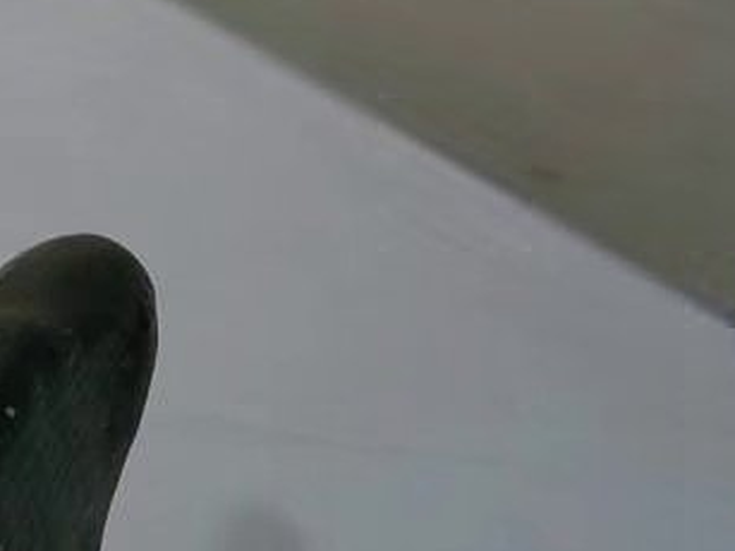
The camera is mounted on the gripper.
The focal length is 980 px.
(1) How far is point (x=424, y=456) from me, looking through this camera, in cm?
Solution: It's about 22.0 cm away.
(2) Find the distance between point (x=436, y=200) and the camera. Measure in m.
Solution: Somewhere near 0.340 m.
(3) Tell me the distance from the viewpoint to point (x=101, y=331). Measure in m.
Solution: Point (x=101, y=331) sits about 0.083 m away.
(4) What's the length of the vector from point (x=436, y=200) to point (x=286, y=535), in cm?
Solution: I get 17.1 cm.
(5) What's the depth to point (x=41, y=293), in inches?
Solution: The depth is 3.2 in.
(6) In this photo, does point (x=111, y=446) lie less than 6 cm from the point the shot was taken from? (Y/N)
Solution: N
